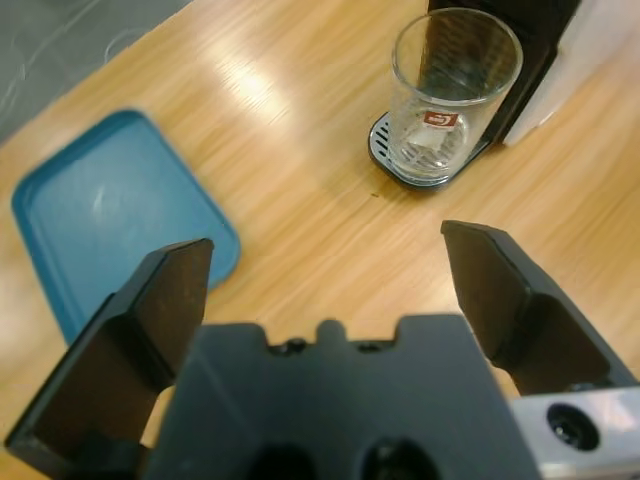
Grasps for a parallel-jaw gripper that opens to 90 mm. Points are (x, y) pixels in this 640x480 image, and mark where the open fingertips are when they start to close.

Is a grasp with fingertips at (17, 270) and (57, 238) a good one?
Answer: Yes

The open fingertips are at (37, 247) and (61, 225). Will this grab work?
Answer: No

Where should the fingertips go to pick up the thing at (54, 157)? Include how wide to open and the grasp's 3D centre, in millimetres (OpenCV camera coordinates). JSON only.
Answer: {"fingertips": [[24, 264], [48, 242]], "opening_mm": 32, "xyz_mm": [-286, -6, 287]}

